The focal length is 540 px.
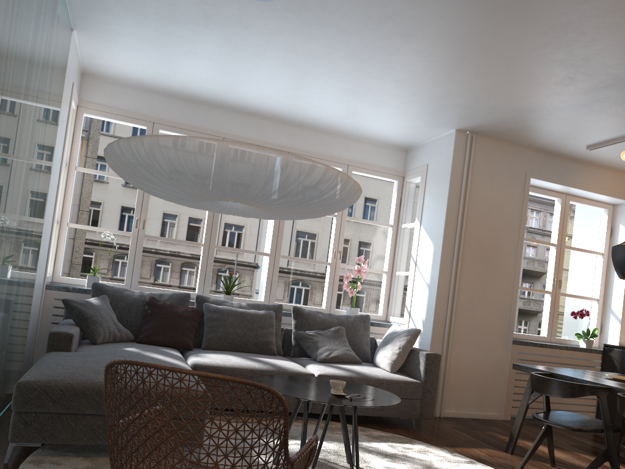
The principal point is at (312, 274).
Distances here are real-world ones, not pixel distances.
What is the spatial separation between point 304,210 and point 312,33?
4.86 ft

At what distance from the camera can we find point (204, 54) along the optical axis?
427cm

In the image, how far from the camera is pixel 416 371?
462 cm

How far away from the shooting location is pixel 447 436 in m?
4.42

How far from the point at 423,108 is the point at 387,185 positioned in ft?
171

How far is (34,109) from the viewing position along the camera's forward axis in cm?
314

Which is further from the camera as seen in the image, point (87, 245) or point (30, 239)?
point (87, 245)

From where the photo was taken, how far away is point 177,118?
5321mm

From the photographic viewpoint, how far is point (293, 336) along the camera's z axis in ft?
16.5

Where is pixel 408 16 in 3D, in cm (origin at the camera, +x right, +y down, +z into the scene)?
(59, -160, 335)

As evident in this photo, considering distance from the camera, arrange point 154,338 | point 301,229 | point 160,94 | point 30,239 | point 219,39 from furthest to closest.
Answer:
1. point 301,229
2. point 160,94
3. point 154,338
4. point 219,39
5. point 30,239

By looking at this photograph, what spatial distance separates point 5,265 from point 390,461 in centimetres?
256

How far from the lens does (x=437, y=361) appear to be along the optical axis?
455cm

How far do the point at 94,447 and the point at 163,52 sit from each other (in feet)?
10.0

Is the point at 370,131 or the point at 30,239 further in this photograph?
the point at 370,131

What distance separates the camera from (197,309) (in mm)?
4687

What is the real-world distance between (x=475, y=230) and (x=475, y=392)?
5.27 ft

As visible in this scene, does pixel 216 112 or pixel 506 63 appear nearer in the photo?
pixel 506 63

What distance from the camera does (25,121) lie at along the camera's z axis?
9.67ft

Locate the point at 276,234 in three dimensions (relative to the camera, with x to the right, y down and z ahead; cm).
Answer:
(-38, -42, 565)

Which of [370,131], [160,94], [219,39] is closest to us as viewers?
[219,39]

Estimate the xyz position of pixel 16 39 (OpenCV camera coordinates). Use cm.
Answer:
(-138, -110, 252)

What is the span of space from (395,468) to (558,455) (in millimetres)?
1711
